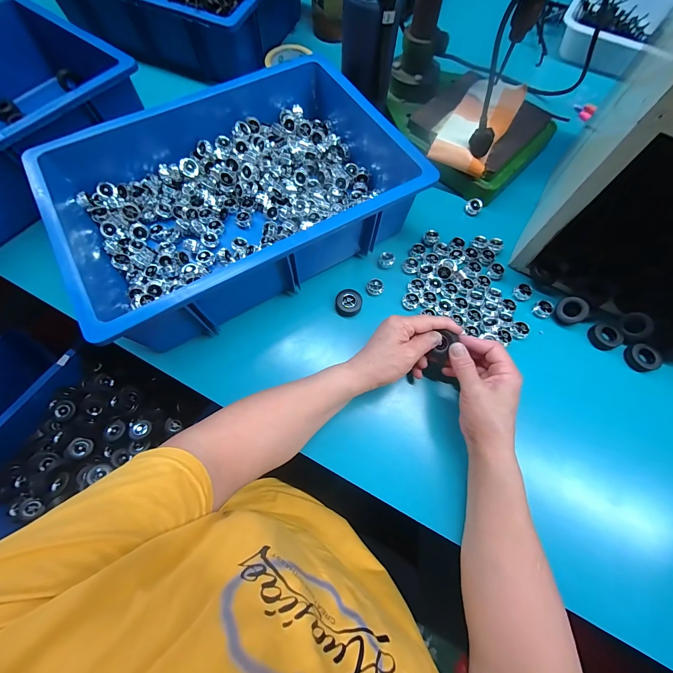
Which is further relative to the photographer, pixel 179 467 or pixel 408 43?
pixel 408 43

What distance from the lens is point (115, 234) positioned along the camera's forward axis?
431 mm

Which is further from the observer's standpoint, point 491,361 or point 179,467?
point 491,361

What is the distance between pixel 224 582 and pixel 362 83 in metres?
0.64

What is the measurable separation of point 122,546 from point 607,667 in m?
1.00

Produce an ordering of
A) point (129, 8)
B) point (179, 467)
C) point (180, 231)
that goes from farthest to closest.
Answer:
point (129, 8)
point (180, 231)
point (179, 467)

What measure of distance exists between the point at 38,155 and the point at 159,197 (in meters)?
0.14

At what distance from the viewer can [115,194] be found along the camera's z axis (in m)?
0.45

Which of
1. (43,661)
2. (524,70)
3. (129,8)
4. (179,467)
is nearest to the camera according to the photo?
(43,661)

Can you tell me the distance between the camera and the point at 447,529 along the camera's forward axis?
32.9 cm

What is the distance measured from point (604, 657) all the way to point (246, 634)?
3.026 ft

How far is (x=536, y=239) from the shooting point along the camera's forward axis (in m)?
0.41

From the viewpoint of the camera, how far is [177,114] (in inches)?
17.36

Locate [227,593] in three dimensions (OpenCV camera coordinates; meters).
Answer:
(-0.070, 0.167, 0.191)

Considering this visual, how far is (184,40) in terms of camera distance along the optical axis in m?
0.56

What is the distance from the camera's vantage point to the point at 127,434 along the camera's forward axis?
0.53 metres

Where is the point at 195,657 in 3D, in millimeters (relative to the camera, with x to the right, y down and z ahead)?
(-76, 173, 159)

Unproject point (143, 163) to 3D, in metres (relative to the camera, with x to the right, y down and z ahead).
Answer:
(-0.301, -0.270, 0.461)

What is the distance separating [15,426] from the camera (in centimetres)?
56.2

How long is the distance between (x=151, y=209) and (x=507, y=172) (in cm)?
58.2

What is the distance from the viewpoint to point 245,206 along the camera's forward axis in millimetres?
469

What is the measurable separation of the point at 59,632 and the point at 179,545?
7.9cm

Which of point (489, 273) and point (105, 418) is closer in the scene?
point (489, 273)
